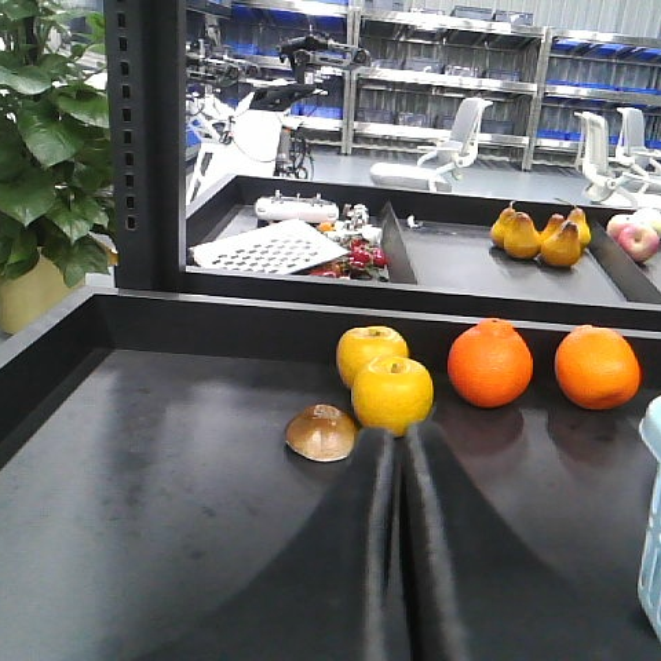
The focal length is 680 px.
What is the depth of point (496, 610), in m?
0.067
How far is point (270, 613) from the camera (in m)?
0.067
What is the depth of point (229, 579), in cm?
46.6
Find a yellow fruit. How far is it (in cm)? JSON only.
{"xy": [391, 395], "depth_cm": 64.2}
